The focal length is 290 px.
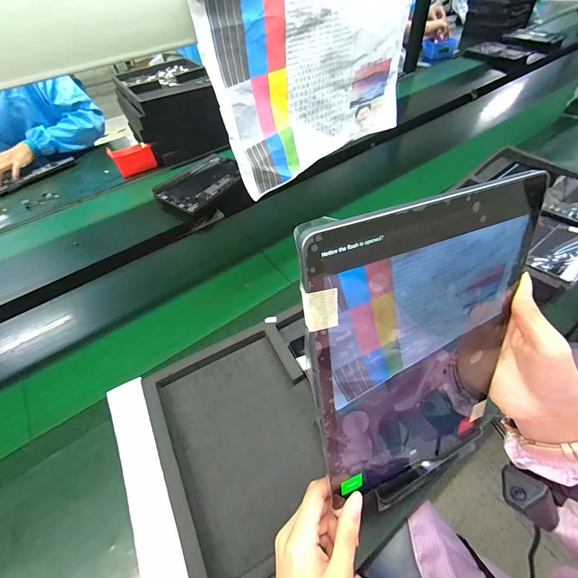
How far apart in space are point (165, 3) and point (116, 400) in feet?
1.586

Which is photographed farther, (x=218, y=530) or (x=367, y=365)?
(x=218, y=530)

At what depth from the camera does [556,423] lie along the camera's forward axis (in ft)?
0.739

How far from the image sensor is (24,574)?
0.349m

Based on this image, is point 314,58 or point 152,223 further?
point 152,223

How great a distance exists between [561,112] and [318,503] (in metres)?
1.592

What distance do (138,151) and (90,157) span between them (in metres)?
0.344

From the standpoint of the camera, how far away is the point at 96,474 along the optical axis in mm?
403

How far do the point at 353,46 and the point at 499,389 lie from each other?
404 millimetres

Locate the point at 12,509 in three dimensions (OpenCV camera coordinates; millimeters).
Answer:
(-365, 291, 387)

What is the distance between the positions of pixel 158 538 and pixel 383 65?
679mm

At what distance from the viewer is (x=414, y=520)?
1.536 feet

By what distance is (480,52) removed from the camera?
1760mm

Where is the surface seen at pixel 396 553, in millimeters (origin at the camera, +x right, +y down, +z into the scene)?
(174, 427, 473)

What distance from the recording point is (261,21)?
0.284 m

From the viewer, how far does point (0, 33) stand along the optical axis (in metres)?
0.201

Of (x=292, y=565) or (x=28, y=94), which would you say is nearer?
(x=292, y=565)

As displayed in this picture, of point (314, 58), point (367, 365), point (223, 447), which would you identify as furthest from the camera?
point (223, 447)

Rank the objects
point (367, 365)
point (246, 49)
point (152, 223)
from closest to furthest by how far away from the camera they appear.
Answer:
point (367, 365) < point (246, 49) < point (152, 223)

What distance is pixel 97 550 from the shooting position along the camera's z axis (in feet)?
1.178

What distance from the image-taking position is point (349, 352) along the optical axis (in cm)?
18.0

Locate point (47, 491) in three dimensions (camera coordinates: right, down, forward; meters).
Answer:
(-0.328, 0.274, 0.397)

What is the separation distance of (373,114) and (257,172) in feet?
0.775
